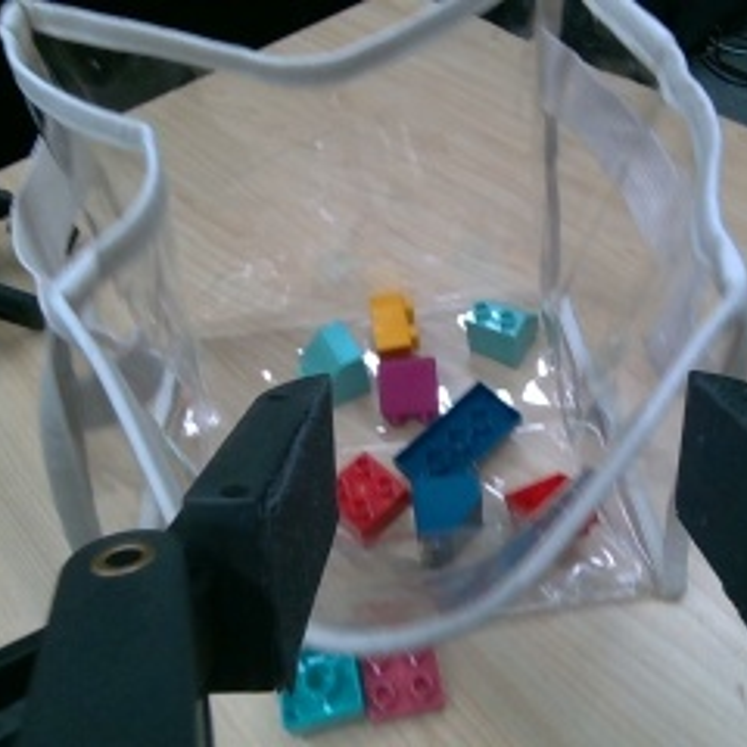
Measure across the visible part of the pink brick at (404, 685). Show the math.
Physical size: about 3.2 cm
Edge pixels: (365, 693), (441, 679)
Size in pixels = sqrt((441 - 365)^2 + (693 - 679)^2) = 77 px
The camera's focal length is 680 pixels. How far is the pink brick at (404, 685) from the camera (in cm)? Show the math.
Distance = focal length * physical size / size in pixels = 680 * 3.2 / 77 = 28.3 cm
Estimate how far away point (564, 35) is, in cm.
27.9
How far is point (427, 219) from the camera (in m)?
0.479
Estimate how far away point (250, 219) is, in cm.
48.5
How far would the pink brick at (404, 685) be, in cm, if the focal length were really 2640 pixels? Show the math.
Distance = focal length * physical size / size in pixels = 2640 * 3.2 / 77 = 109.7 cm
